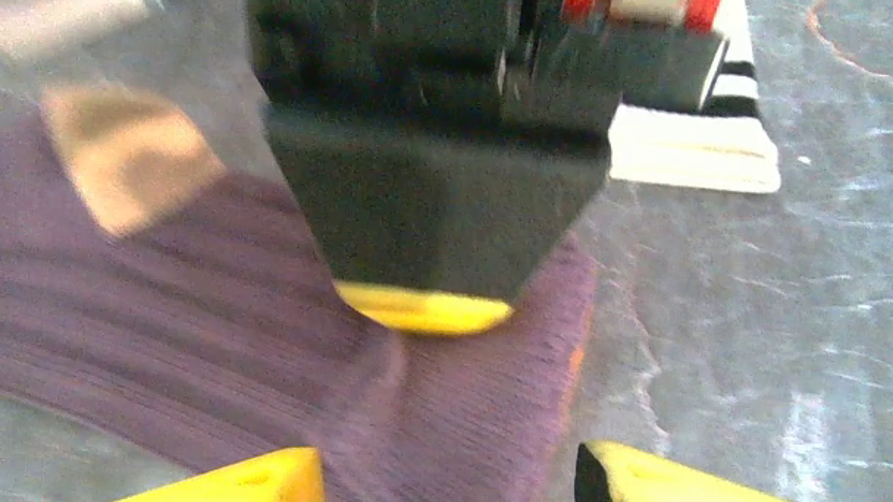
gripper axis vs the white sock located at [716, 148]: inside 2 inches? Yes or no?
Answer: No.
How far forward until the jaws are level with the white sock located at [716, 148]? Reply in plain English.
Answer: Looking down the gripper's axis, the fingertips are behind the white sock located at [716, 148] by 11.6 centimetres.
